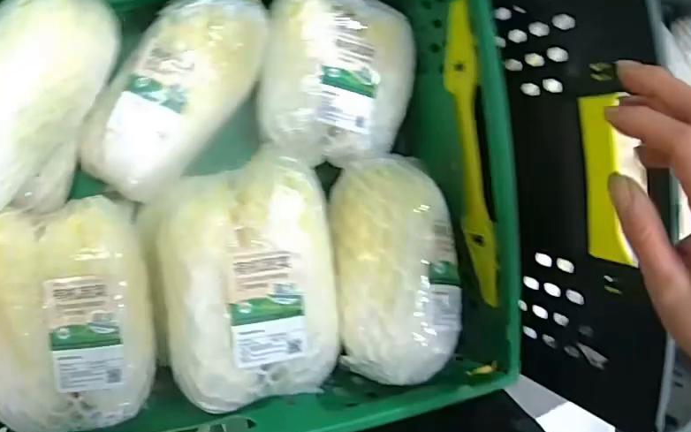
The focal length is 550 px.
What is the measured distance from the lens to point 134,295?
15.93 inches

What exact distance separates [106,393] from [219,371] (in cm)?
9.2

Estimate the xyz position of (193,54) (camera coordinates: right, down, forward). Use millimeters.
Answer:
(-129, -144, 452)

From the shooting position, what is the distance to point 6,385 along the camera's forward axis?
0.339 m

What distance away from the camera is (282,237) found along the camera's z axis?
401 millimetres

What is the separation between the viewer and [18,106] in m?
0.301

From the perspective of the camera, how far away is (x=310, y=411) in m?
0.430

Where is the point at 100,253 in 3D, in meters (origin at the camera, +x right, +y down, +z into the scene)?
(-0.183, 0.027, 0.378)

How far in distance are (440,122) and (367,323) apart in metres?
0.210

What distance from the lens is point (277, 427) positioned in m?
0.418

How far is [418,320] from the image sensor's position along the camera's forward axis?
1.349 ft

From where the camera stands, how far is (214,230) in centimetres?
38.1

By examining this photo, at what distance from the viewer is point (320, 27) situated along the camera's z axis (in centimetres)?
49.1

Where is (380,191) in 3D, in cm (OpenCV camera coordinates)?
(2.9, -2.0, 44.6)
